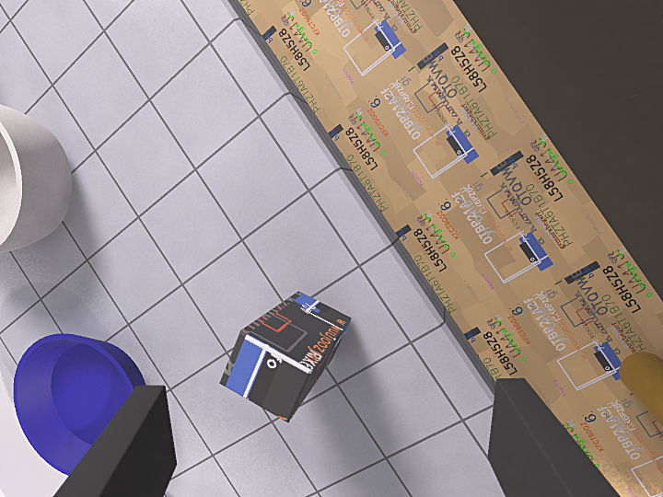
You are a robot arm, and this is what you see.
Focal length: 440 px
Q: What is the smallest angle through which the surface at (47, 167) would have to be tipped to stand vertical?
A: Approximately 6 degrees.
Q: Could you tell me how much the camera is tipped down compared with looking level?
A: Approximately 73 degrees.
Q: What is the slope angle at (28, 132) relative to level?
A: Approximately 86 degrees.
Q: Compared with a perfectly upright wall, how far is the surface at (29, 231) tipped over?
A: Approximately 4 degrees.
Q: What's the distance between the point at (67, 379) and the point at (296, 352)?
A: Approximately 15.9 cm.
